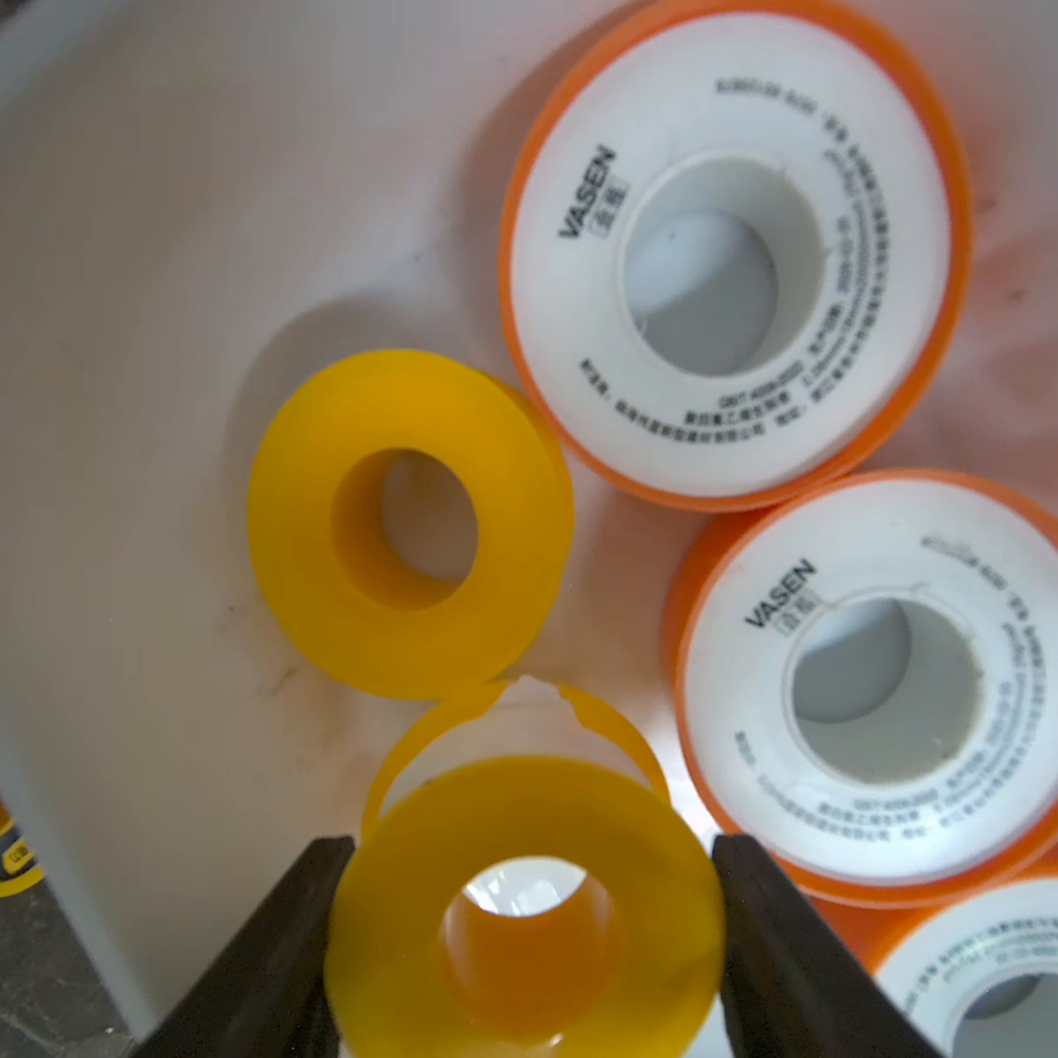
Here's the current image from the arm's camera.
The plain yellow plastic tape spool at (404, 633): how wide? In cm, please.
5.8 cm
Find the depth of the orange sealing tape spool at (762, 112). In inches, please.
3.6 in
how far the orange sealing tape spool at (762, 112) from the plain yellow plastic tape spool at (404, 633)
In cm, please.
9.8 cm
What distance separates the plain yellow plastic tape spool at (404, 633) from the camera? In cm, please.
10.7 cm
